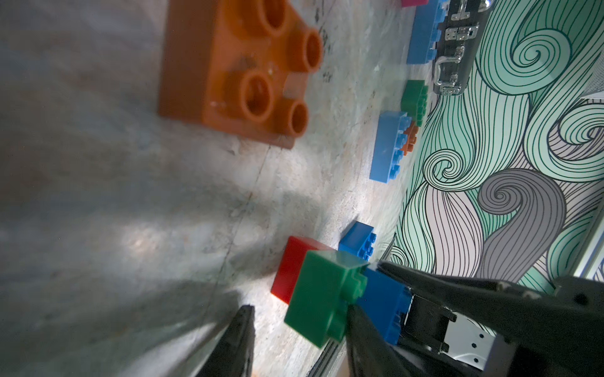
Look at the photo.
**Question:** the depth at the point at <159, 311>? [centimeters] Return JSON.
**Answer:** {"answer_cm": 6.5}

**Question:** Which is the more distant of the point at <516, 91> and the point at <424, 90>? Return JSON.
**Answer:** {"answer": "point at <516, 91>"}

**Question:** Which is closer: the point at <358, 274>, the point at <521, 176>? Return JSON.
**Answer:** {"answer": "point at <358, 274>"}

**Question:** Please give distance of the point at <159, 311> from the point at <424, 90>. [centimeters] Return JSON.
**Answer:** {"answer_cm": 32.5}

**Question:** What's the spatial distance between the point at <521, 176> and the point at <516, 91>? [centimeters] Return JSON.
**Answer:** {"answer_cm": 21.0}

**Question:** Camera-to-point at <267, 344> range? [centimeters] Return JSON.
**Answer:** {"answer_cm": 13.1}

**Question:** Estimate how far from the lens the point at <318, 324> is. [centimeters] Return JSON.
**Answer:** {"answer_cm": 9.2}

